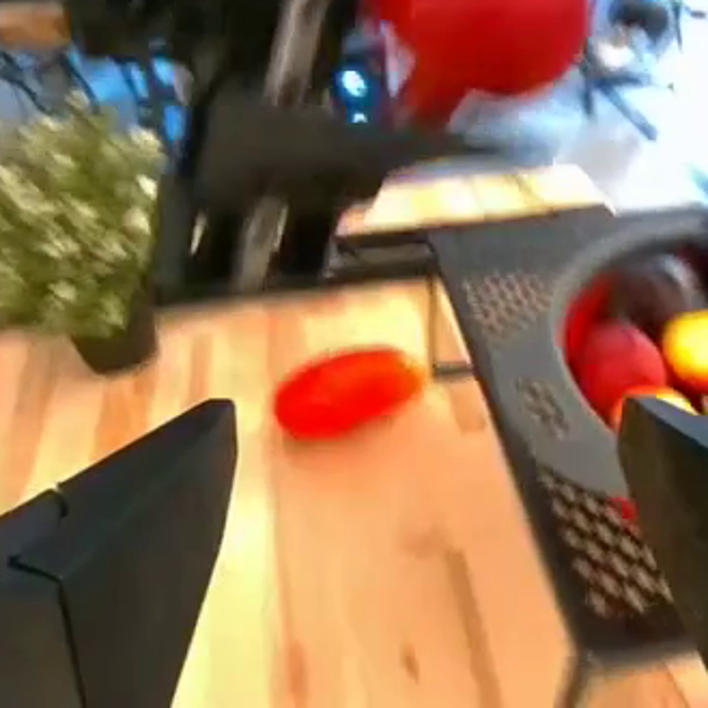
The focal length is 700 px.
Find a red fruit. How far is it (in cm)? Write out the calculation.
Location: (618, 364)
Edge pixels: (577, 383), (652, 345)
Size in pixels = √((652 − 577)² + (383 − 345)²) = 84 px
True size ≈ 3.4 cm
Depth = focal length × true size ÷ size in pixels = 700 × 3.4 ÷ 84 = 28.3 cm
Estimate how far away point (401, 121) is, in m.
0.152
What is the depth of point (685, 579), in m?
0.089
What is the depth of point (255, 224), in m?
0.187
